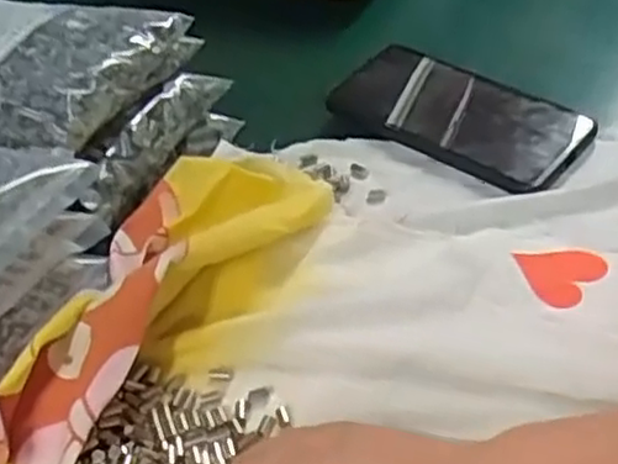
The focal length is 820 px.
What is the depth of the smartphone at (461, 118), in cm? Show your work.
Edges: (344, 79), (571, 165)
True size across the view ≈ 15.5 cm
Size in pixels = √((571 − 344)² + (165 − 79)²) = 243 px
Distance = focal length × true size ÷ size in pixels = 820 × 15.5 ÷ 243 = 52.3 cm
